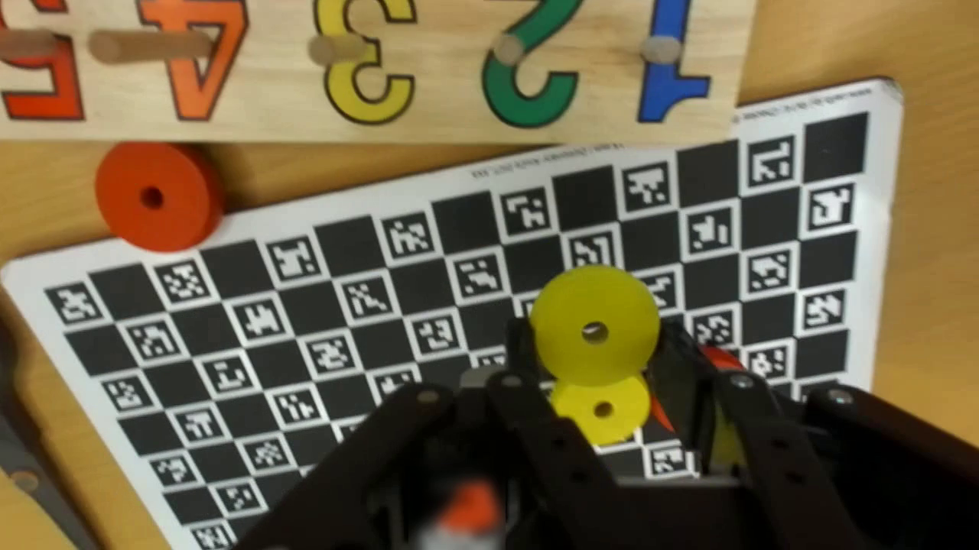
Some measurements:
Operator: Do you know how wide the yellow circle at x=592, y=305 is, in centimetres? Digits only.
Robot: 3.5
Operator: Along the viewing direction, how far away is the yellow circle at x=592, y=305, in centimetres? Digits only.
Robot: 15.4
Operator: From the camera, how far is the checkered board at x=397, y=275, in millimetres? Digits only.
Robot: 193
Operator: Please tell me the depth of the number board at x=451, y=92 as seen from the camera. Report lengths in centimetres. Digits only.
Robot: 15.7
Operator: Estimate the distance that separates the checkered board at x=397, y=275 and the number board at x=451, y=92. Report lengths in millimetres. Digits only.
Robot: 66
